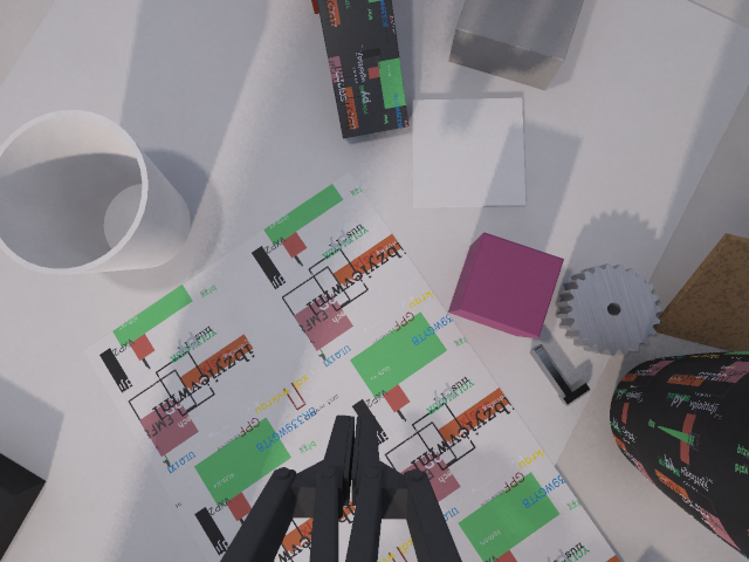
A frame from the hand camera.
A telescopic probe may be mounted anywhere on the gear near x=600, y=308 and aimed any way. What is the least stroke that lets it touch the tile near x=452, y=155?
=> 53 mm.
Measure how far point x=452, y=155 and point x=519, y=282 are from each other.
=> 102 mm.
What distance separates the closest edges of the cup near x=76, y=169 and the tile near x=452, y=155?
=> 146 mm.
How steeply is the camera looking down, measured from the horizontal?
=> 84 degrees.
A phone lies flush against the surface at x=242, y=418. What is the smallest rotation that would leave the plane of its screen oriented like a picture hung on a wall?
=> 90 degrees.
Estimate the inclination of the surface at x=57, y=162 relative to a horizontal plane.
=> 80 degrees.
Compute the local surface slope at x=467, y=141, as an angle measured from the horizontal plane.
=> 0 degrees.
